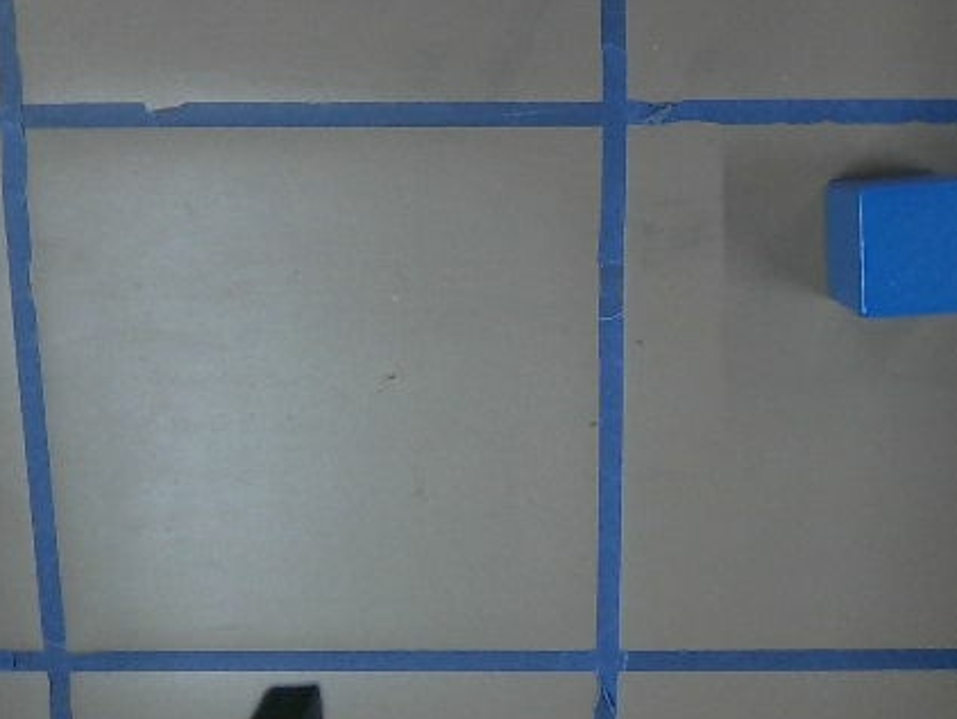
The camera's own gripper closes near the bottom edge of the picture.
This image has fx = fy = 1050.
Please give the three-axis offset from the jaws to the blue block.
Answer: Right by 11.6 centimetres; up by 6.7 centimetres; forward by 23.4 centimetres
